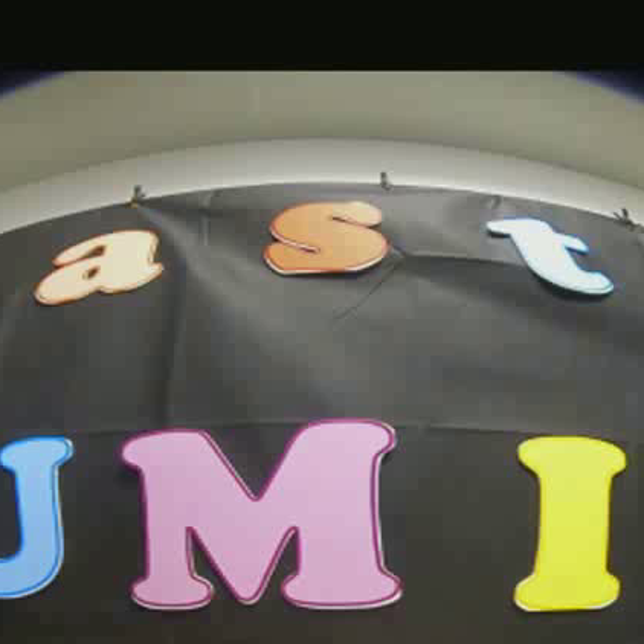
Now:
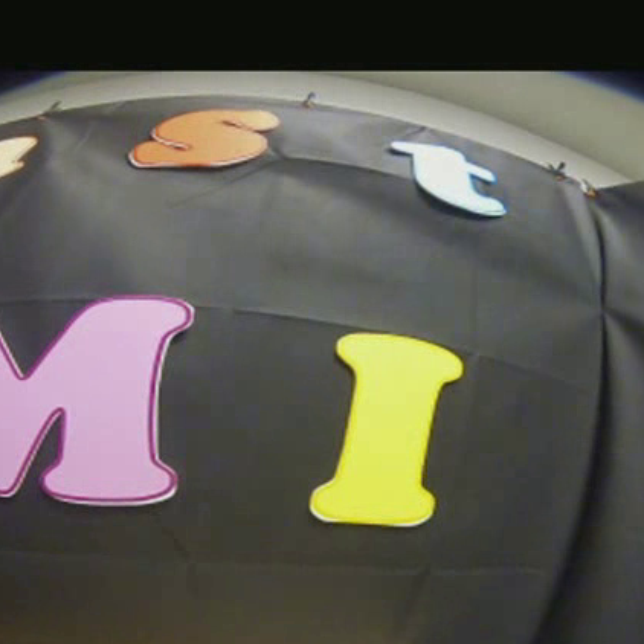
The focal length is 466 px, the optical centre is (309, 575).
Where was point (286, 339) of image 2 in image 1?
[473, 448]
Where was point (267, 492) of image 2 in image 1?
[476, 589]
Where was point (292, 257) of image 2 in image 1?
[463, 371]
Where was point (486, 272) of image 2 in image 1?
[616, 357]
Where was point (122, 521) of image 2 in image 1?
[353, 620]
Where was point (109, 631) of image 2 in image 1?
out of view
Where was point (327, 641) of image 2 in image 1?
out of view
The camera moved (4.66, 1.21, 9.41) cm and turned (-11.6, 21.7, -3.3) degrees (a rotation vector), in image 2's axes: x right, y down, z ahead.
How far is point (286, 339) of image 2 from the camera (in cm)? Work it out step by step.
Same point in image 1: (473, 448)
Lens distortion: too large to triangulate
Depth by eye ≈ 44.6 cm
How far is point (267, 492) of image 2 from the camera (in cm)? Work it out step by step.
Same point in image 1: (476, 589)
Lens distortion: too large to triangulate
Depth by eye ≈ 52.7 cm
